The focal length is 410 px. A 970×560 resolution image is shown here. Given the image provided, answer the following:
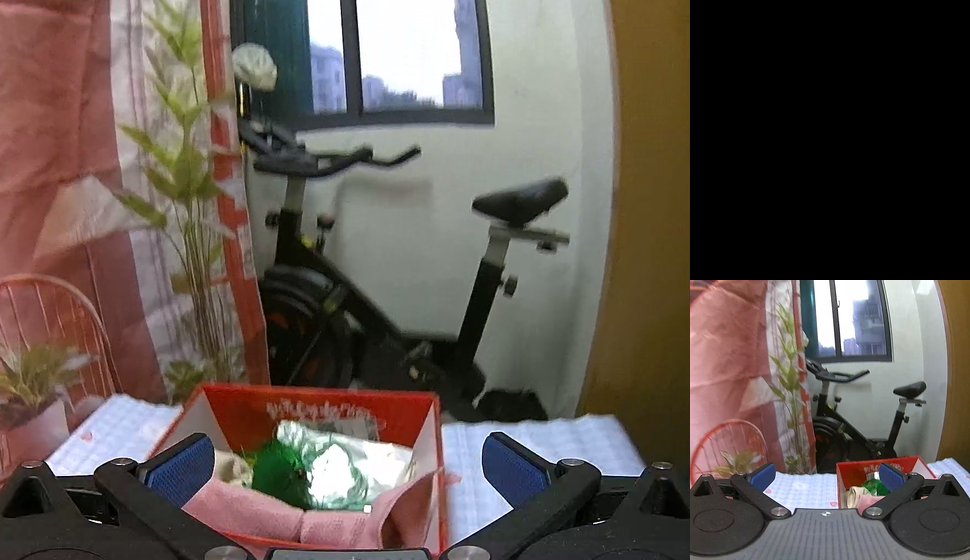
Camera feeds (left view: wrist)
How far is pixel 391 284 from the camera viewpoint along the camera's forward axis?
1590 mm

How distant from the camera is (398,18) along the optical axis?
1492 millimetres

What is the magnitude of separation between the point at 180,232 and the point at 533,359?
1295 millimetres

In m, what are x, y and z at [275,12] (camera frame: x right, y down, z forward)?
(-0.318, -1.280, 1.636)

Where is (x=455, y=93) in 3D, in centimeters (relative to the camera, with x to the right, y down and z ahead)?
(43.6, -76.0, 149.6)

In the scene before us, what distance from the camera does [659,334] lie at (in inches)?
22.26

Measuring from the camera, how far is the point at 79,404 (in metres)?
0.708

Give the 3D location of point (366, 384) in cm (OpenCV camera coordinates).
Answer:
(7.4, 35.5, 138.3)

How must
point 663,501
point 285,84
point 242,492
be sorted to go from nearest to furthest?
point 663,501, point 242,492, point 285,84

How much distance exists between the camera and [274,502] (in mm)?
380

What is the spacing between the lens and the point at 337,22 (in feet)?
5.166

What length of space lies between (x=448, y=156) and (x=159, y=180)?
97.1 cm

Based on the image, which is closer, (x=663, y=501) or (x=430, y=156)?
(x=663, y=501)

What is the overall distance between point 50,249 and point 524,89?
1.509 meters

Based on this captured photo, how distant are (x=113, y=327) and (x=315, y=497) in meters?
0.646

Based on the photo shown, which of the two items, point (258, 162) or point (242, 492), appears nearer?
point (242, 492)

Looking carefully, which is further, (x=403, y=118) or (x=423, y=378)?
(x=403, y=118)

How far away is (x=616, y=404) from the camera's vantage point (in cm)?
64.8

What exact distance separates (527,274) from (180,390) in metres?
1.182

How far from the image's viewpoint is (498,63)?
1312 mm

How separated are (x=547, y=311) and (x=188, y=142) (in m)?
1.289

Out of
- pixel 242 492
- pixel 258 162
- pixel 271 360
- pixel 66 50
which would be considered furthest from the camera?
pixel 271 360

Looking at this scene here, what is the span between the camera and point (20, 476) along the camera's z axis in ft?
0.202
